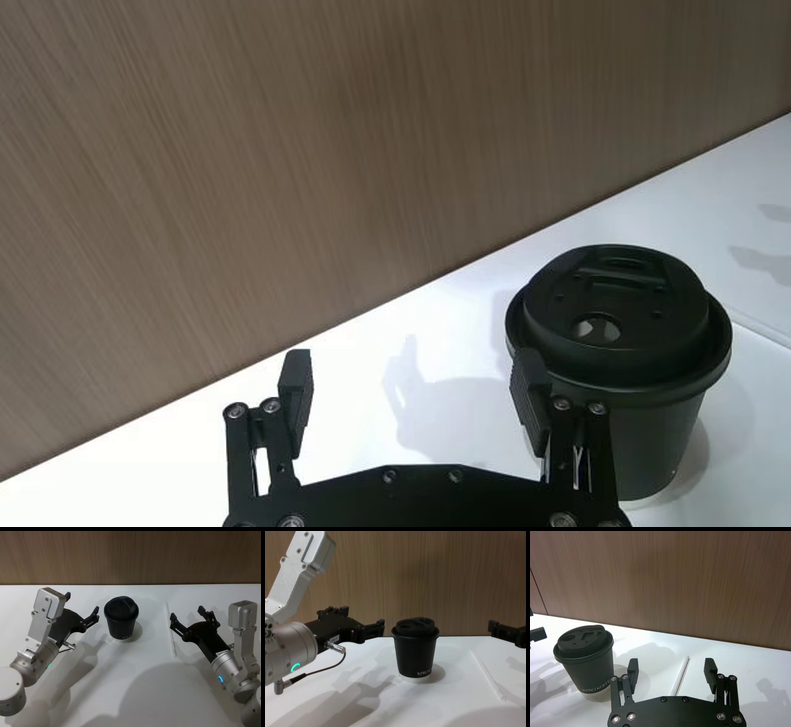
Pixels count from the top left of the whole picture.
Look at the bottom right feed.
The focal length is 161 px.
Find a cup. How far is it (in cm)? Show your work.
Position in the image: (587, 657)
Opposite edges: (568, 674), (613, 640)
Apparent size = √((613 - 568)² + (674 - 640)²) = 56 px
Physical size ≈ 8.5 cm
Depth = focal length × physical size / apparent size = 161 × 8.5 / 56 = 24.4 cm
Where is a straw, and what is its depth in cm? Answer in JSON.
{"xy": [679, 676], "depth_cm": 32.1}
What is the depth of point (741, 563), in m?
0.327
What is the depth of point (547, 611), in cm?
59.5
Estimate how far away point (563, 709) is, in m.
0.259
